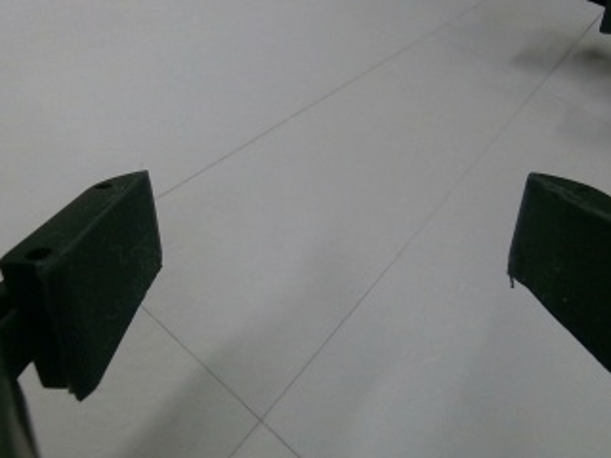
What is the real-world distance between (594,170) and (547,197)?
213 millimetres

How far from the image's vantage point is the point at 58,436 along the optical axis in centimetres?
11.1

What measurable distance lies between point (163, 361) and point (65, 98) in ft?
0.464

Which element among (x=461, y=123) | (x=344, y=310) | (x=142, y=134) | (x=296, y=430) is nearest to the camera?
(x=296, y=430)

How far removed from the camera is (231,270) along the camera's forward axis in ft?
0.511

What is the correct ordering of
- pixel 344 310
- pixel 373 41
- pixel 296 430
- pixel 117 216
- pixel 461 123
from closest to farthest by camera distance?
pixel 117 216 → pixel 296 430 → pixel 344 310 → pixel 461 123 → pixel 373 41

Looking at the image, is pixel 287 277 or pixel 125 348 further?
pixel 287 277

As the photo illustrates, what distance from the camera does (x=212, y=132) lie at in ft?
0.662

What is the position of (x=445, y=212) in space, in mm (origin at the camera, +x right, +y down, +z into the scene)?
(68, -8, 201)

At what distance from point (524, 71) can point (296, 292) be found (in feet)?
0.920

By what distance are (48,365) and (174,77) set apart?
7.47 inches

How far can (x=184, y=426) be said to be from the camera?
0.391 feet

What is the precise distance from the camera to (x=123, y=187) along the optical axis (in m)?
0.084

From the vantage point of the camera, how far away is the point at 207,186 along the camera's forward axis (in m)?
0.179

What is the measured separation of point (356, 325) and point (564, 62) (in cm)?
33.0

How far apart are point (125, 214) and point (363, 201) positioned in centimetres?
12.9

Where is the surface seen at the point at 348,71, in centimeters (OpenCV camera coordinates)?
(2.8, -10.1, 26.5)

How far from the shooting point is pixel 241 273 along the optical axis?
15.5cm

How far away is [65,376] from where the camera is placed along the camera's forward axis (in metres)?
0.067

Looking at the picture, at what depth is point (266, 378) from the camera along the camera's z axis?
0.133m

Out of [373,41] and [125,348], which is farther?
[373,41]

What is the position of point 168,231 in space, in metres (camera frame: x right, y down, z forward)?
(-0.053, 0.001, 0.161)

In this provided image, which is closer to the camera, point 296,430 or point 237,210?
point 296,430
